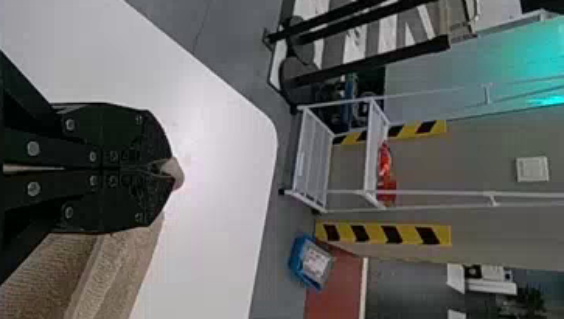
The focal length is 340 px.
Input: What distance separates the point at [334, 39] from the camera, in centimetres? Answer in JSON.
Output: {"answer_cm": 264.9}
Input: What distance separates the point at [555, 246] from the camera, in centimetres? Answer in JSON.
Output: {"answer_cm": 145.0}
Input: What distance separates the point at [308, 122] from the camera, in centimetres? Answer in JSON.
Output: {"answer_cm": 206.9}
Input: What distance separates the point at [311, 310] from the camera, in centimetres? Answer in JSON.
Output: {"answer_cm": 205.5}
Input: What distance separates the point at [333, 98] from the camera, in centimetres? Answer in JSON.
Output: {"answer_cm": 238.0}
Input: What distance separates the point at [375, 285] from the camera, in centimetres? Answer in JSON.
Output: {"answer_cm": 296.3}
